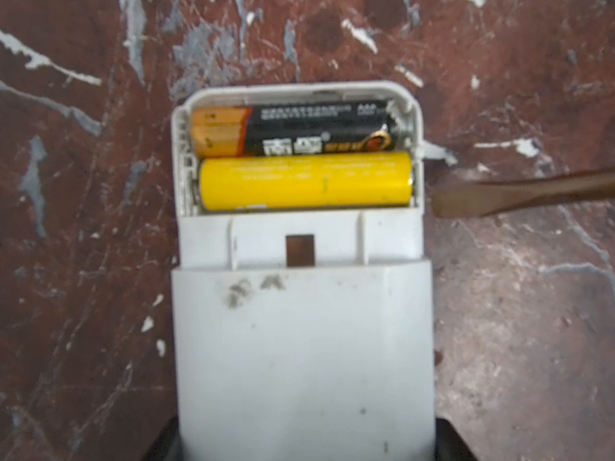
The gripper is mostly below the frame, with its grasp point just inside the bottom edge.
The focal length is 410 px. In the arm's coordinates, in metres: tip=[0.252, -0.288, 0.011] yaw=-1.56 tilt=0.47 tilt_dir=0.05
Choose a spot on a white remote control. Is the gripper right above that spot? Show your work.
White remote control: pixel (304, 352)
Spot straight below the gripper: (313, 446)
Offset right in the picture ≈ -0.002 m
Offset up in the picture ≈ 0.024 m
Picture right, in the arm's axes = (cos(yaw), sin(yaw)) = (cos(-1.56), sin(-1.56)) = (0.011, -1.000)
Picture up, in the arm's axes = (-sin(yaw), cos(yaw)) = (1.000, 0.011)
Move = offset right × picture right + offset up × picture up = -0.002 × (0.011, -1.000) + 0.024 × (1.000, 0.011) = (0.024, 0.002) m
Goal = tip + move = (0.252, -0.288) + (0.024, 0.002) = (0.276, -0.286) m
Distance to move = √(0.024² + 0.002²) = 0.024 m
Lined up (within 0.02 m)? 0.024 ≥ 0.02, so no
